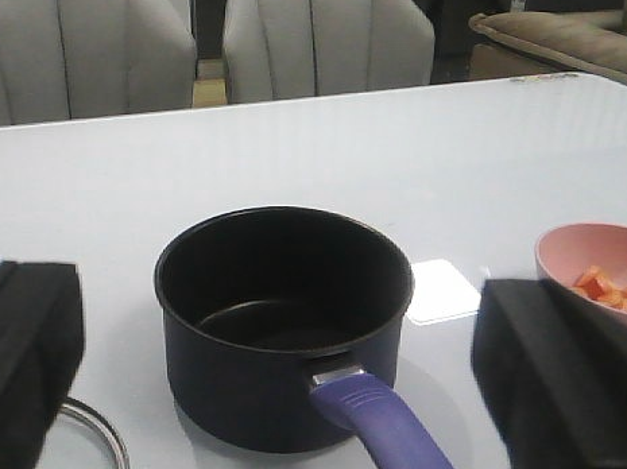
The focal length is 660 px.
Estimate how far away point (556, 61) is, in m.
1.719
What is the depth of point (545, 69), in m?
1.756
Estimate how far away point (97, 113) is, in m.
1.369
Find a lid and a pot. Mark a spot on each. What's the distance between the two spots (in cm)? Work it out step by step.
Lid: at (99, 465), depth ≈ 39.8 cm
Pot: at (283, 318), depth ≈ 52.1 cm
Difference in the image plane ≈ 12.5 cm
Depth difference = 52.1 - 39.8 = 12.3 cm
Distance = √(difference in the image plane² + depth difference²) = √(12.5² + 12.3²) = 17.5 cm
